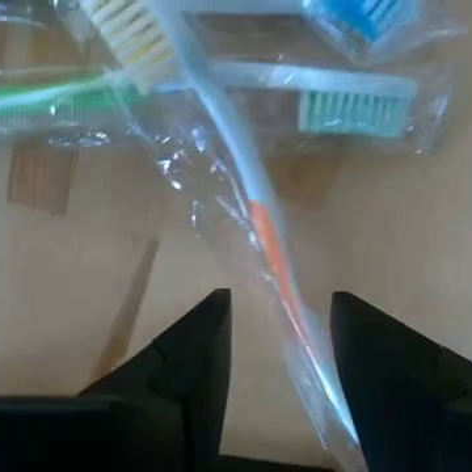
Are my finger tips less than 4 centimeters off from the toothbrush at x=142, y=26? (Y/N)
N
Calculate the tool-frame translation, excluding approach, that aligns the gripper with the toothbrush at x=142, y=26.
3.3 centimeters left, 6.8 centimeters up
